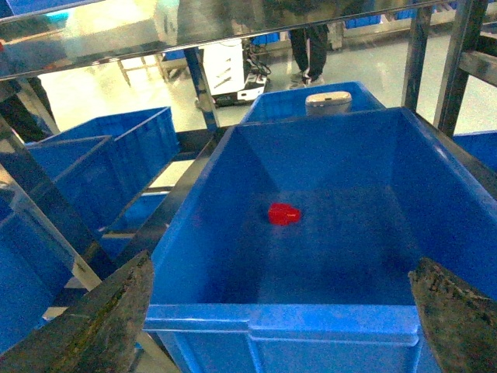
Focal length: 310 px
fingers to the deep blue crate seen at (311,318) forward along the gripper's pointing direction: 0.075 m
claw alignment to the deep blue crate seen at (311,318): right: 0.032 m, down: 0.123 m
